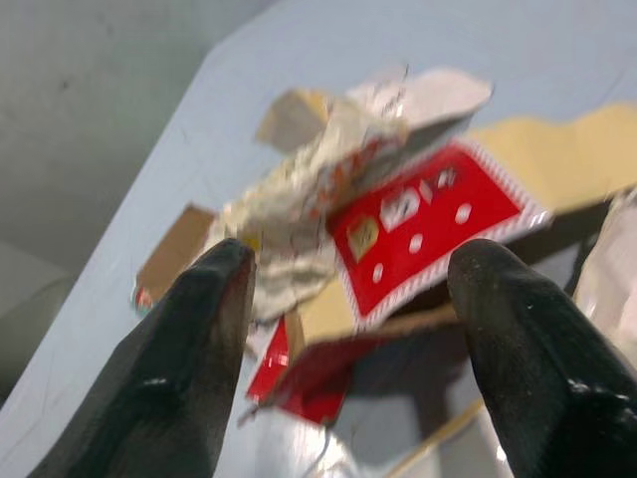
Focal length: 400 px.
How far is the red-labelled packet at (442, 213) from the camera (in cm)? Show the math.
True size ~ 8.6 cm
Opposite edges: (340, 275), (507, 174)
Size in the image = sqrt((507 - 340)**2 + (275 - 174)**2) = 195 px
Distance from the camera = focal length * true size / size in the image = 400 * 8.6 / 195 = 17.6 cm
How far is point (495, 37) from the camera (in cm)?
26.0
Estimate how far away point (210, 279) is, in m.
0.07
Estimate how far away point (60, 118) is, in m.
0.95
